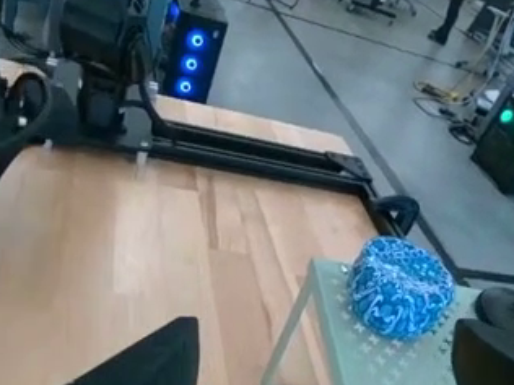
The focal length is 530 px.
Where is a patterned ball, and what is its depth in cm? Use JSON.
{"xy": [402, 281], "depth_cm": 30.2}
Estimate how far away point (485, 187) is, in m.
3.327
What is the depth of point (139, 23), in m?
0.545
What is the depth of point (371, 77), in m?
4.395
